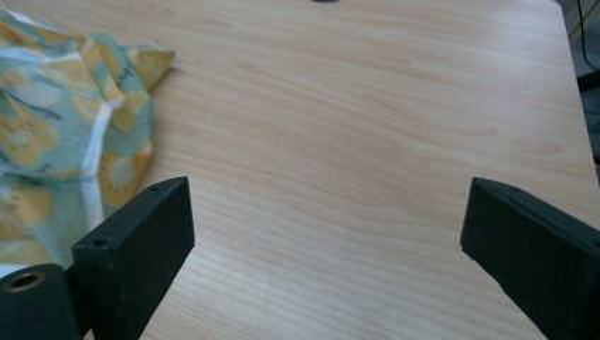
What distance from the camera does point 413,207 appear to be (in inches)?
7.45

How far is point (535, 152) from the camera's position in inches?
8.48

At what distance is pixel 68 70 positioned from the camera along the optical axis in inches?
7.38

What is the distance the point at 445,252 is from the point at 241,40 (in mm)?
250

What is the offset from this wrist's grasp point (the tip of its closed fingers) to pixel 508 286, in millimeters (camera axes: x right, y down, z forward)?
(42, 22, -38)

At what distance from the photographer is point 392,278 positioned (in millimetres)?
164

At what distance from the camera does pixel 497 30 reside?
30.7cm

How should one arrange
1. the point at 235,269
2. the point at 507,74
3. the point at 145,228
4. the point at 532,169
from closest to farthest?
1. the point at 145,228
2. the point at 235,269
3. the point at 532,169
4. the point at 507,74

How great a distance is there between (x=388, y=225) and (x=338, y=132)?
0.256 feet

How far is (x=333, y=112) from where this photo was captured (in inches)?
9.32

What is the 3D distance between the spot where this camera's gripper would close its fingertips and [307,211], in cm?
7.7

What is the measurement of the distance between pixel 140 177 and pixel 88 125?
0.145 ft

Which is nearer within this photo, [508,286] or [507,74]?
[508,286]

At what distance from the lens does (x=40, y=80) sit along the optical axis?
7.07 inches

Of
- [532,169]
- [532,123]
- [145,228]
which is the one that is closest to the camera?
[145,228]

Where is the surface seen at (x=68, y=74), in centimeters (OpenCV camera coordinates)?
(-14.1, -5.8, 18.6)

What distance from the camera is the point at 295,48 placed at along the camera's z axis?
286mm

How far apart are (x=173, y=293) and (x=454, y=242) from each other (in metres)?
0.157

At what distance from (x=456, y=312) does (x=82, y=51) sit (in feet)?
0.894

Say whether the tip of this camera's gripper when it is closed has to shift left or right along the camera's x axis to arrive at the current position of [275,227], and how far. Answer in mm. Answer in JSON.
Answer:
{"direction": "left", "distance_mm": 23}

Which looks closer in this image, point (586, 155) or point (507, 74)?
point (586, 155)

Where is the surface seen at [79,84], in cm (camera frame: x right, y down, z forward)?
(-13.3, -5.2, 18.5)

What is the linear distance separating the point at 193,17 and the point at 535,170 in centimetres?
33.1

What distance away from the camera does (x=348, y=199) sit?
0.192m

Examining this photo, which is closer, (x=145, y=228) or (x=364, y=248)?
(x=145, y=228)

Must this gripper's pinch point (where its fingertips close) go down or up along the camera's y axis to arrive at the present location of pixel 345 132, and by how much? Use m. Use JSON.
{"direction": "up", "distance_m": 0.034}

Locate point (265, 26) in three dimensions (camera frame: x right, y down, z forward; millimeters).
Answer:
(-34, -144, 308)
